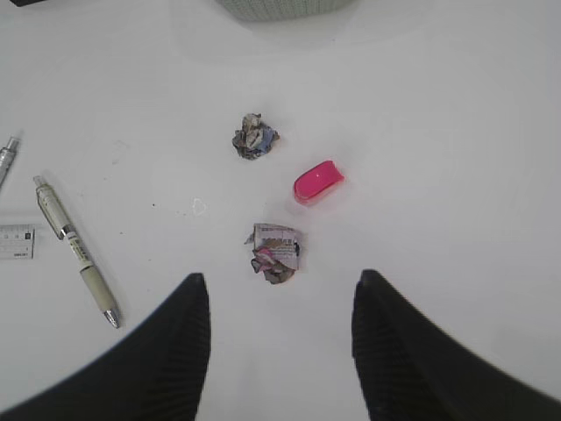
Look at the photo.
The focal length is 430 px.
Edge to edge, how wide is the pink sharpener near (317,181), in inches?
About 0.8 inches
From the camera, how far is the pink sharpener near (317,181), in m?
About 0.312 metres
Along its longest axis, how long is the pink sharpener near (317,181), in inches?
About 1.5 inches
